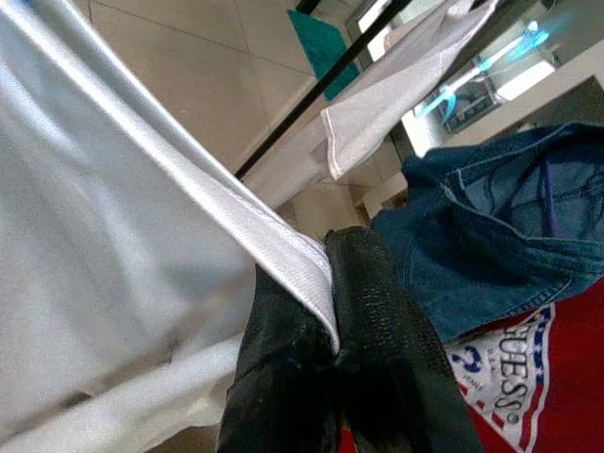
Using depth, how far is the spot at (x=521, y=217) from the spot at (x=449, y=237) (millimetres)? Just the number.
96
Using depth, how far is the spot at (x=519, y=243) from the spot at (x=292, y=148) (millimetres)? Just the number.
527
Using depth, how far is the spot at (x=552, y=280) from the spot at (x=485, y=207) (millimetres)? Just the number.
183
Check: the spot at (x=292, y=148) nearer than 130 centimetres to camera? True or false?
true
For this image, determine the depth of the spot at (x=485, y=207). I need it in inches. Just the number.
22.3
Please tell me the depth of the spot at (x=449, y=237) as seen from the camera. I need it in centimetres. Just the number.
55.4
